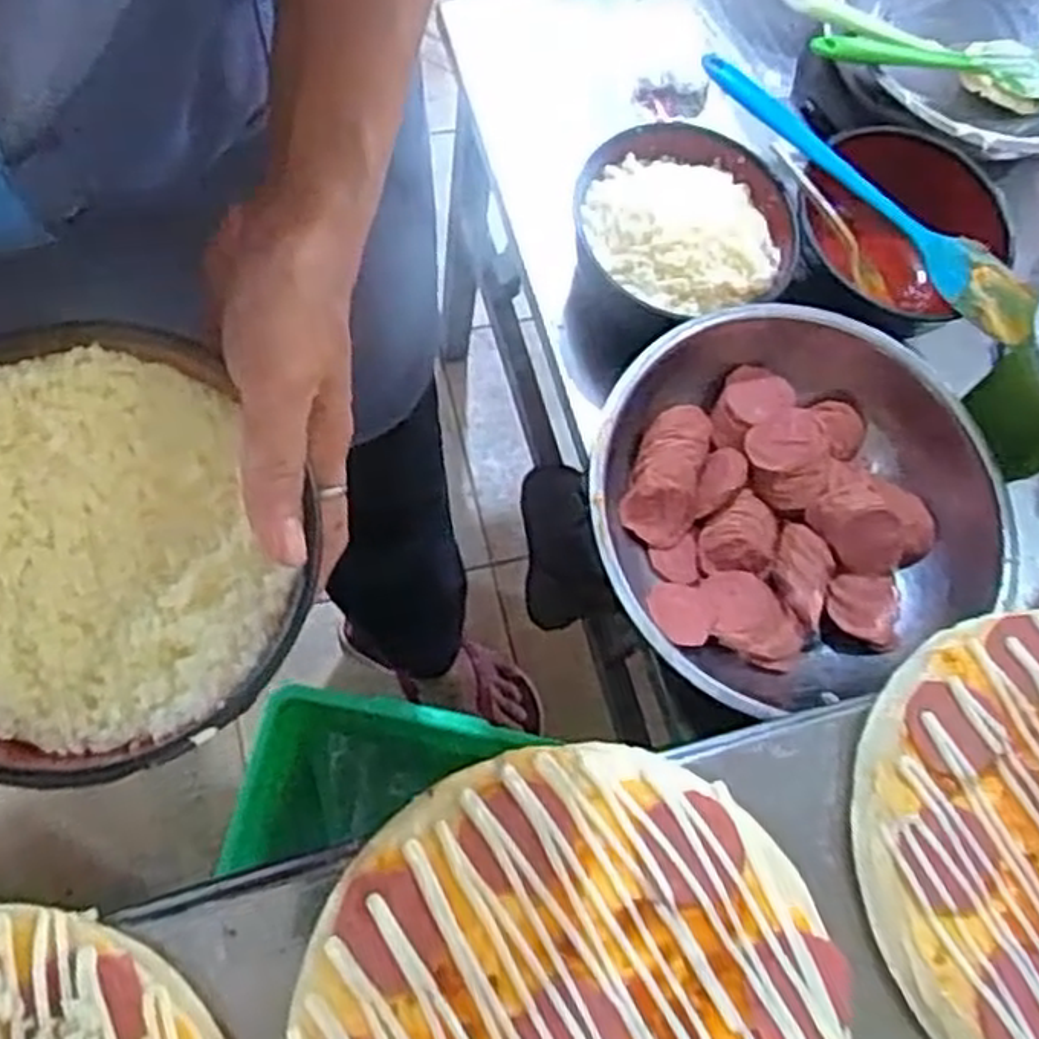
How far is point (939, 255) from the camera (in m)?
0.63
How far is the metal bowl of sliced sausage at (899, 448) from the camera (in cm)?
59.5
